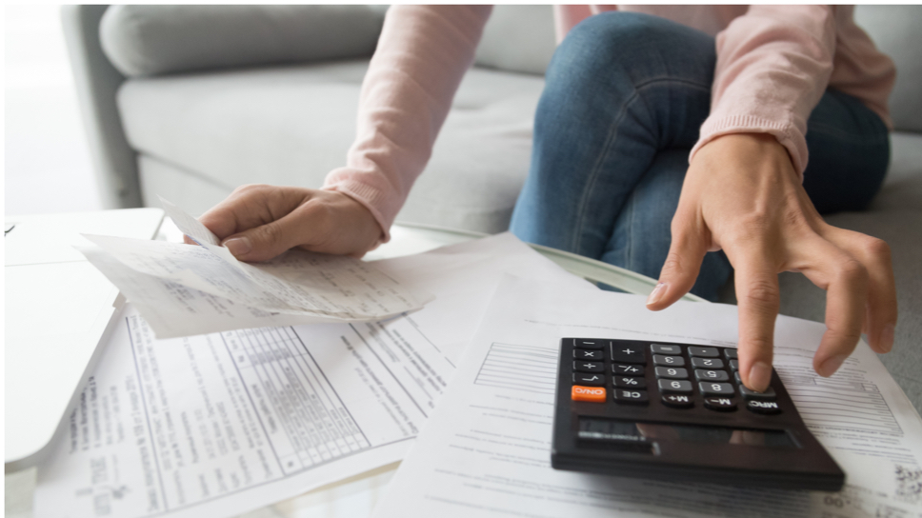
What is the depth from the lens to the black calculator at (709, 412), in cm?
24.1
